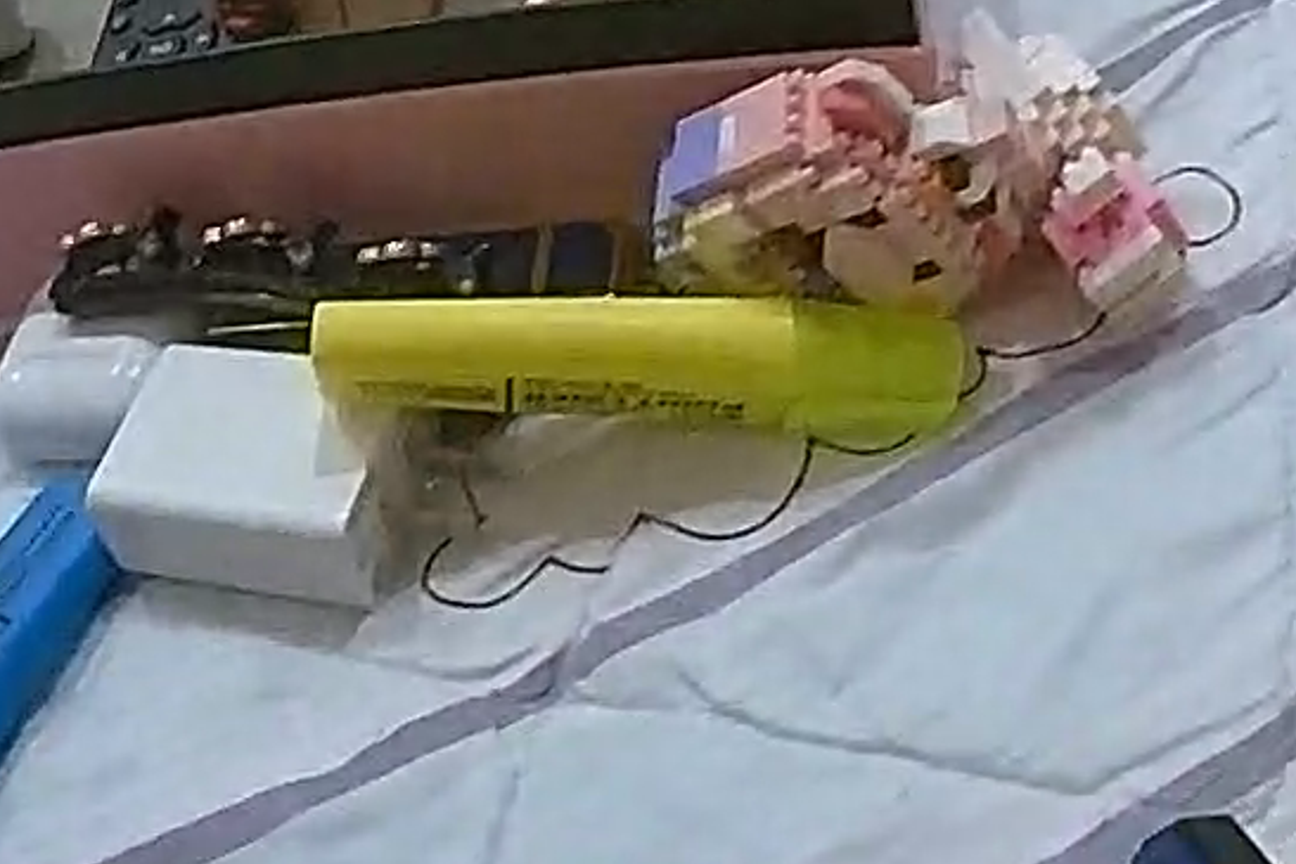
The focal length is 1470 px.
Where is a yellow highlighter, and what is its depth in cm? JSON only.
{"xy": [811, 368], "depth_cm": 22.2}
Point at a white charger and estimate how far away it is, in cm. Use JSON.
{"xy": [233, 474], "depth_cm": 23.7}
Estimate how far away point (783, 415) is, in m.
0.229
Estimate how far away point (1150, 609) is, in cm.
19.9
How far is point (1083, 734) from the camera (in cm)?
19.0
